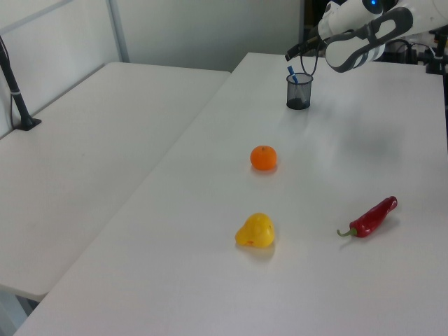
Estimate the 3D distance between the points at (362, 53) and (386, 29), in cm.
8.6
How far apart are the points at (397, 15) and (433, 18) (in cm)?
7.8
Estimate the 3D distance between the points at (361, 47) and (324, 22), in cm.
20.5
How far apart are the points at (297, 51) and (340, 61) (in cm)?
22.7
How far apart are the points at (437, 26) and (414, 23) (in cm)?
5.6
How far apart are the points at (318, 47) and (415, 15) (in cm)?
36.5
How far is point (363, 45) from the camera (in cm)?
107.0
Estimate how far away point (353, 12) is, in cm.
113.7
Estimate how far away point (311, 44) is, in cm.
130.9
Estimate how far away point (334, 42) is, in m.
1.127
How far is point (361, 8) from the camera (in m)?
1.118
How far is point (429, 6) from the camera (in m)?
0.953
